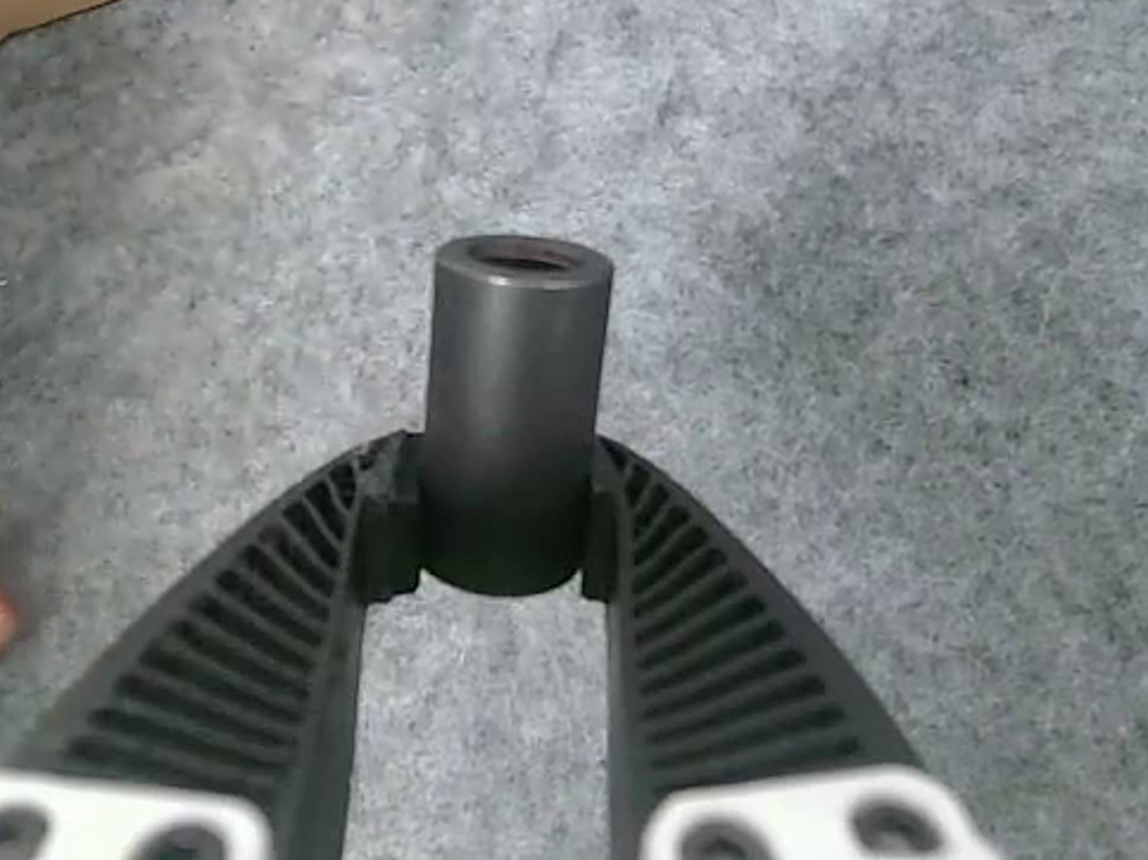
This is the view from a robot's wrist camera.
1. Guess how far the sleeve is from the lens. A rough figure will do.
Somewhere near 5 inches.
